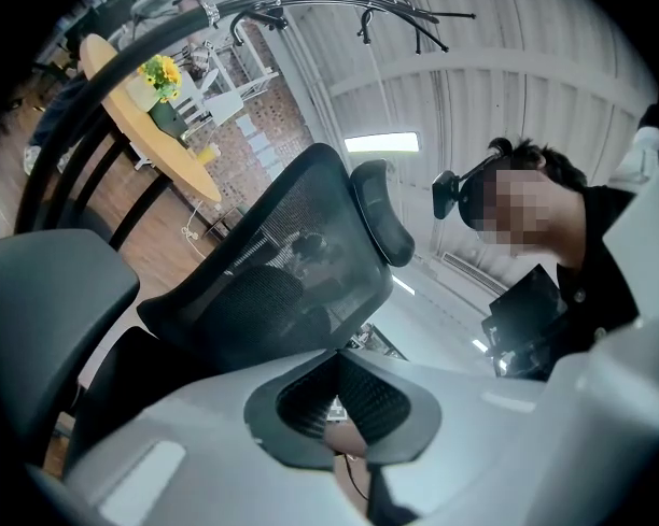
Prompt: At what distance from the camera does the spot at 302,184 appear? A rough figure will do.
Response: Maybe 291 millimeters.

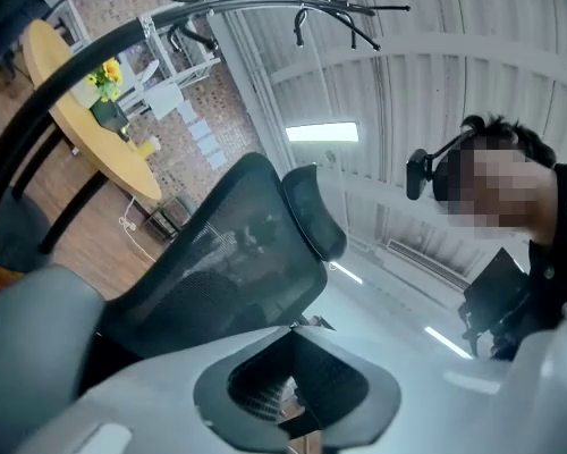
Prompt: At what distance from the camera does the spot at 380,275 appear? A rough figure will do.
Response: Maybe 2991 millimeters.

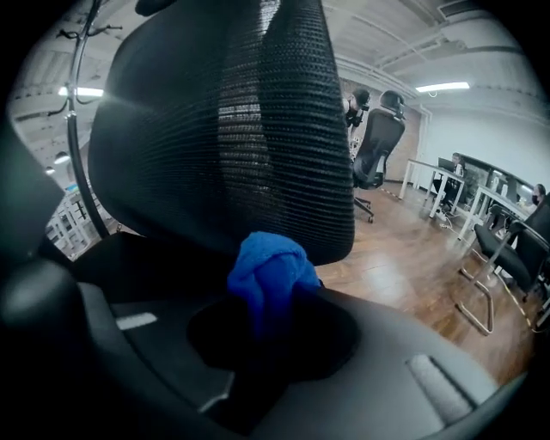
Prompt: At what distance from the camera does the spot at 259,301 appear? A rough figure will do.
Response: Maybe 79 millimeters.

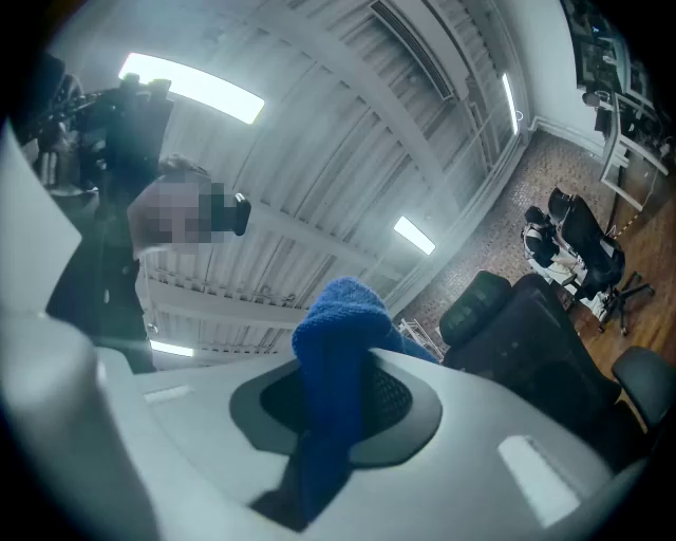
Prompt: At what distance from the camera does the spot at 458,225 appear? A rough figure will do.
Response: Maybe 2407 millimeters.

